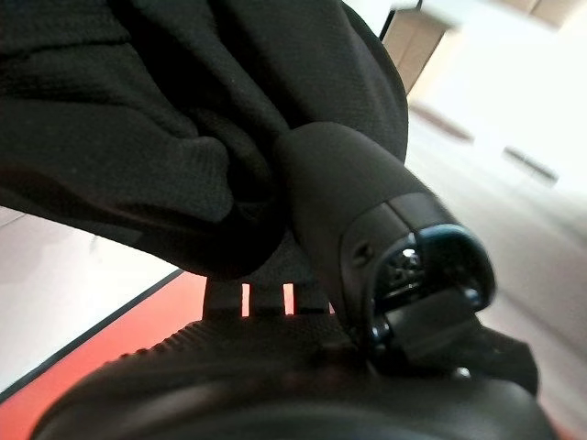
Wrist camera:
> Estimate depth: the point at (449,357).
Along the camera's viewing axis, the point at (449,357) is 2.0 in out.
> Estimate depth: the point at (484,360).
Along the camera's viewing axis, the point at (484,360) is 2.0 in out.
